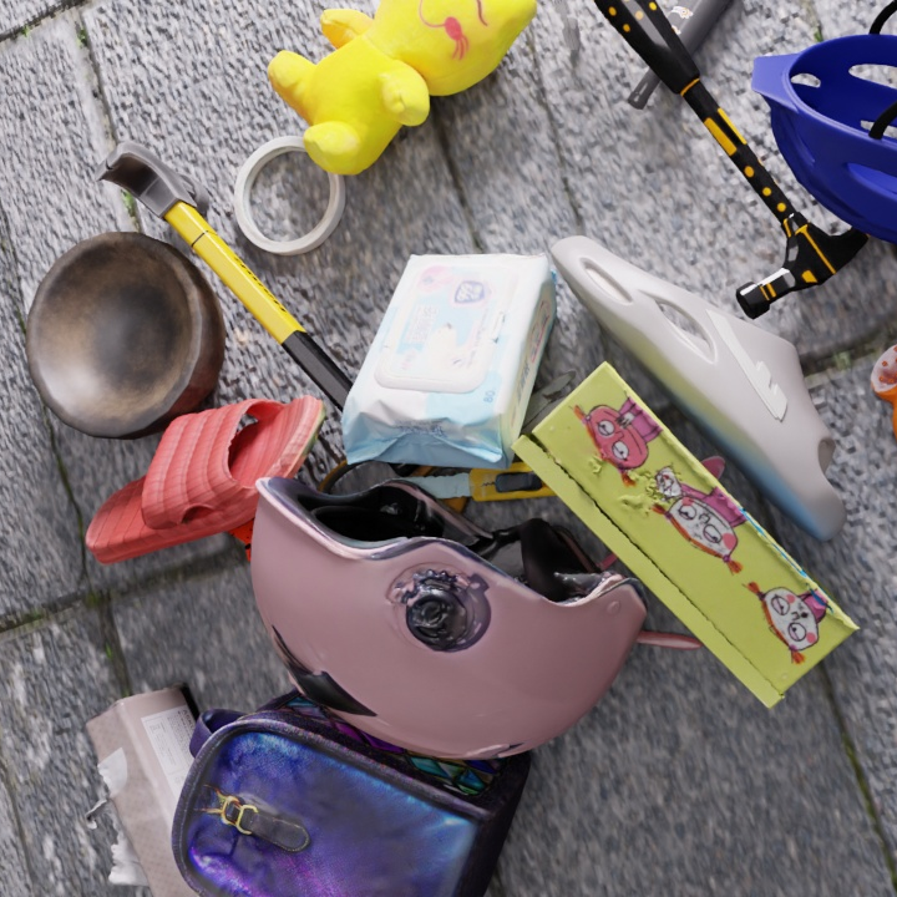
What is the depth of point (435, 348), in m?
0.75
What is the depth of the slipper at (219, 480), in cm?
85.1
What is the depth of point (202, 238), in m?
0.82
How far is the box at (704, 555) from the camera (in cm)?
72.8
